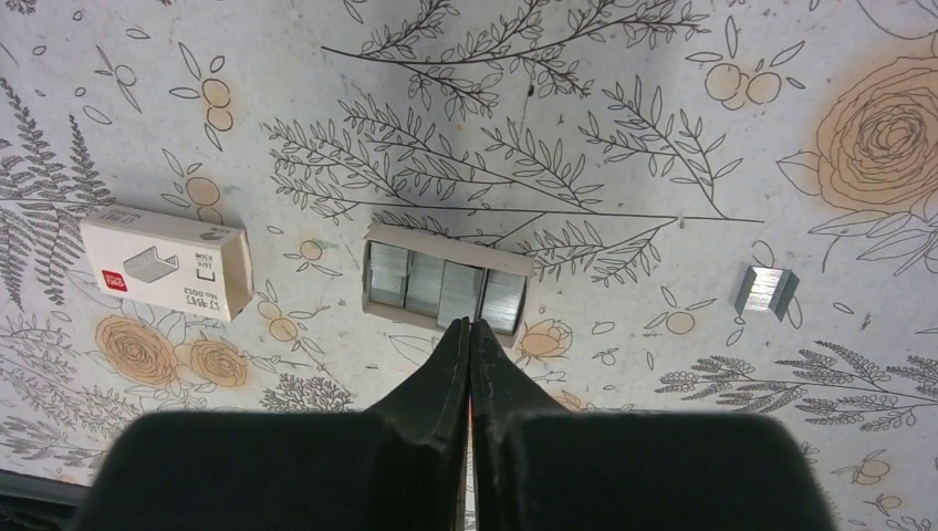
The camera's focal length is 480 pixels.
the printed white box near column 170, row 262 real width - 3 cm
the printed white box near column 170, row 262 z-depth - 17 cm
